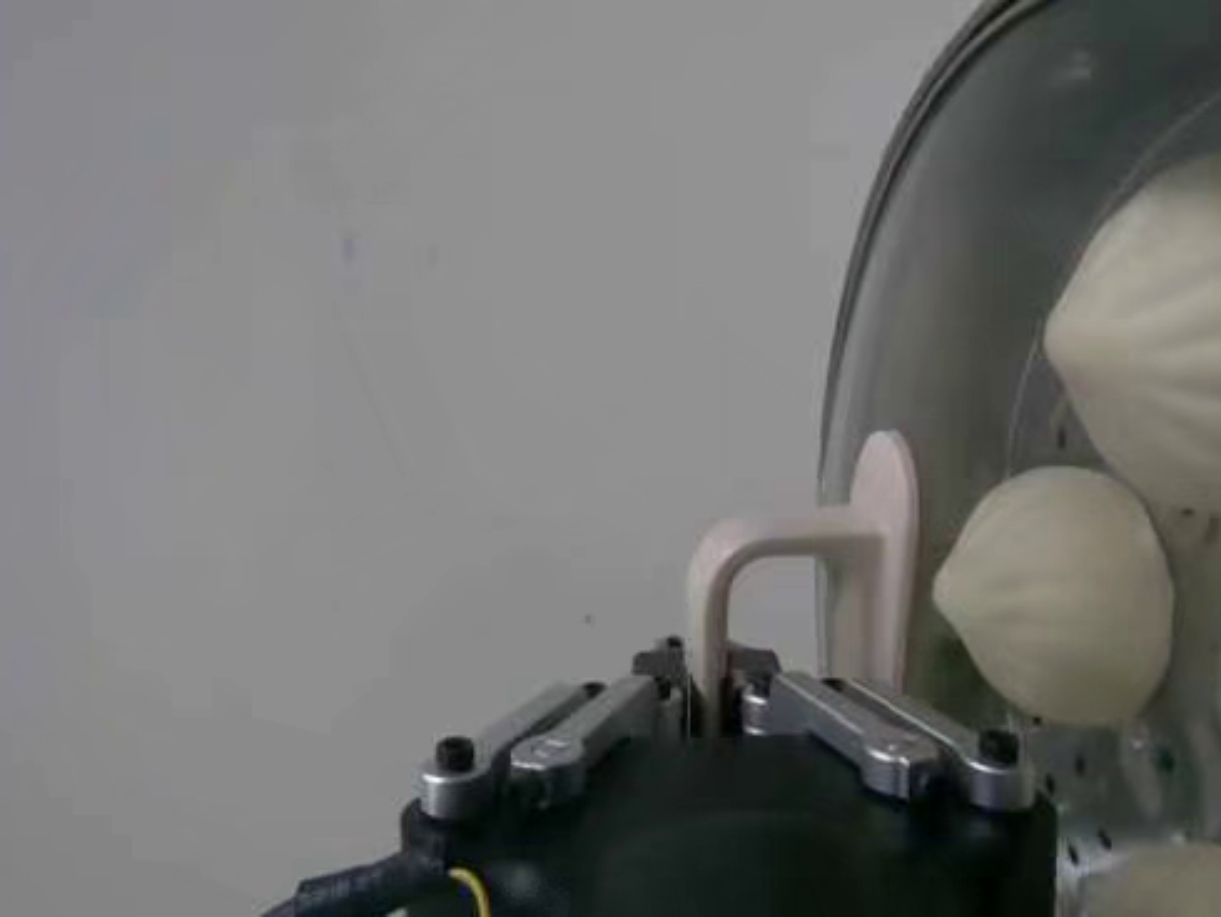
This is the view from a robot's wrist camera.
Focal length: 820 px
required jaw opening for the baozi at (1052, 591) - 6.1 centimeters.
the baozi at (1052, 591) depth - 22.4 centimeters.
